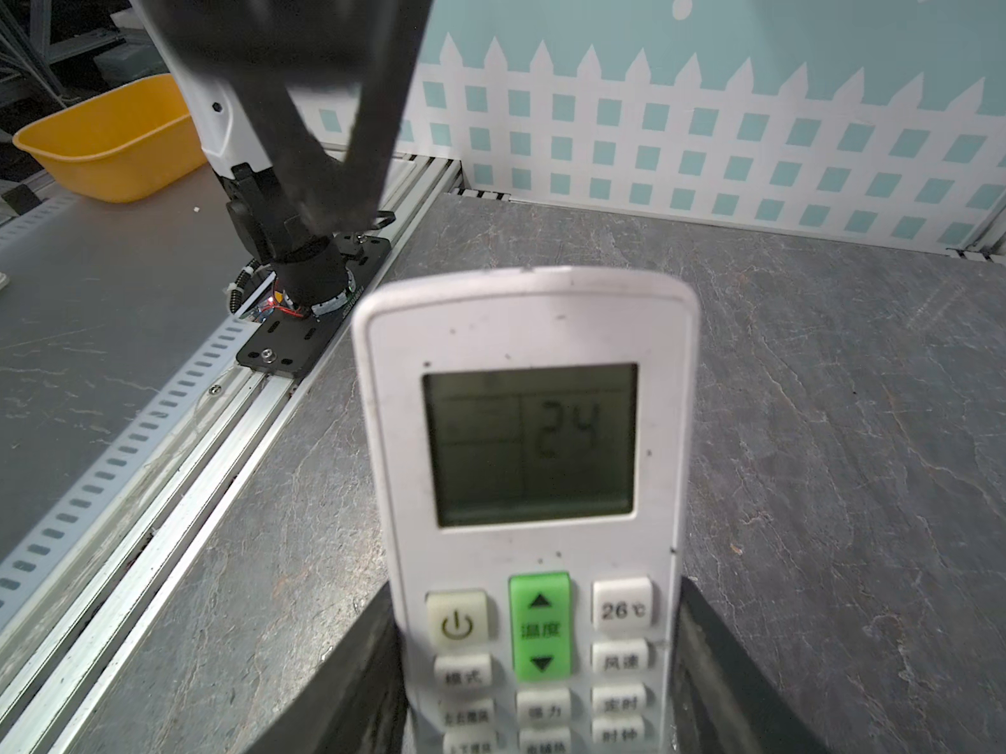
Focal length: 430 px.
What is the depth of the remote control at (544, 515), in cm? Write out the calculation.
Real size ≈ 5.3 cm
Edges: (380, 515), (683, 515)
Apparent size = 683 - 380 = 303 px
Distance from the camera = focal length * real size / apparent size = 430 * 5.3 / 303 = 7.5 cm
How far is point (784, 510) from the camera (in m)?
0.322
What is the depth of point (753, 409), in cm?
37.8
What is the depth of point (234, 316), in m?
0.445
